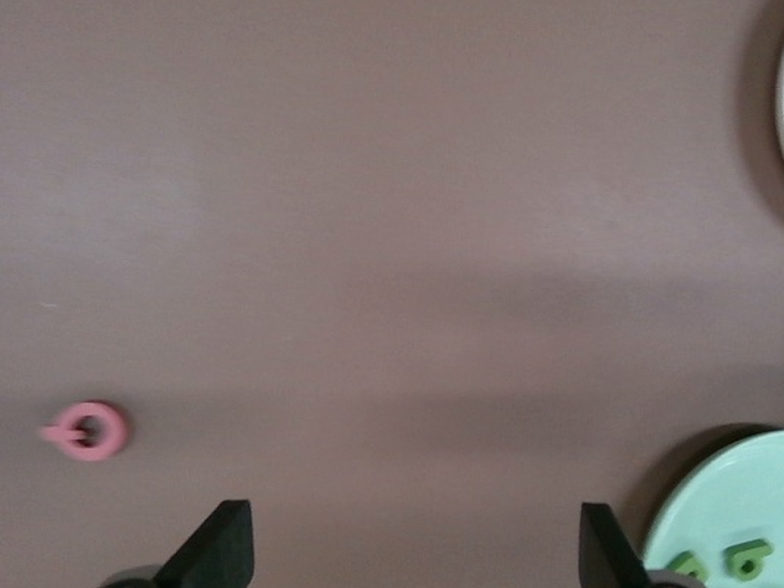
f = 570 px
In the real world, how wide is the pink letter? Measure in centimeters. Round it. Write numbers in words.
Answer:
four centimetres
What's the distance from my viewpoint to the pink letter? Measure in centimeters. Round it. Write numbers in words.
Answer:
thirty-one centimetres
